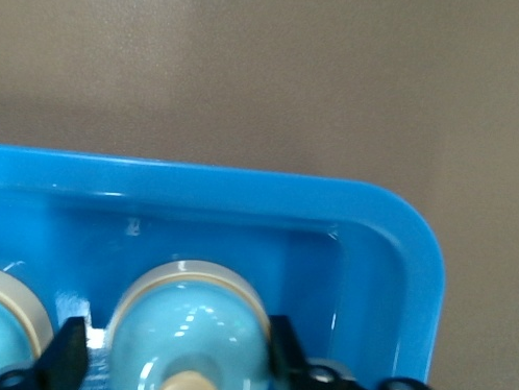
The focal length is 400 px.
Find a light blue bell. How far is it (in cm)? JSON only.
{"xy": [186, 327], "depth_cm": 12.6}
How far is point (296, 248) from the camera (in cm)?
16.2
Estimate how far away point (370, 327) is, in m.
0.153
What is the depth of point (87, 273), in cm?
16.3
